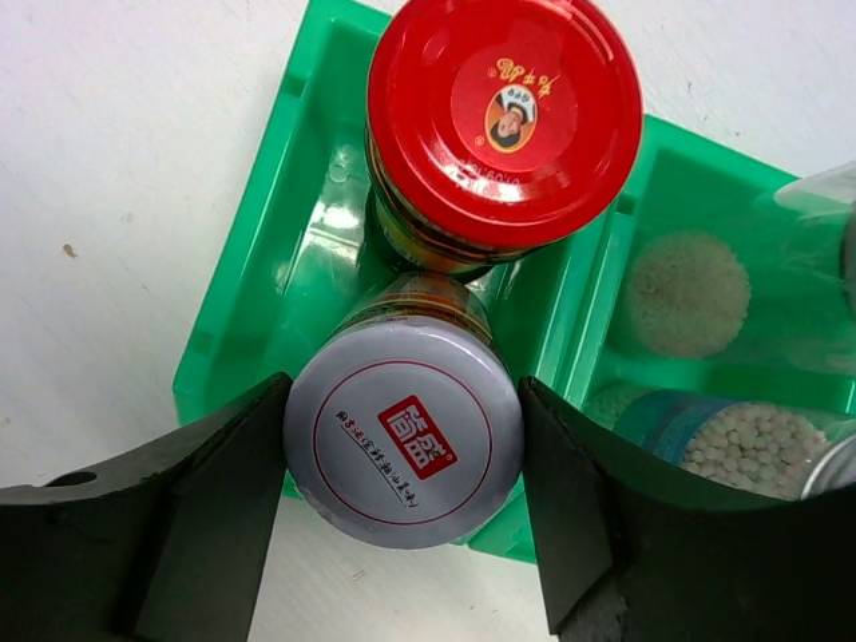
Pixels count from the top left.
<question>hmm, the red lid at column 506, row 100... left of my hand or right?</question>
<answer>right</answer>
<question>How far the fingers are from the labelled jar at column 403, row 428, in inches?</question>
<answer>1.1</answer>
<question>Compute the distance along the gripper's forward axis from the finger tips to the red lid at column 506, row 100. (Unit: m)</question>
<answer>0.033</answer>
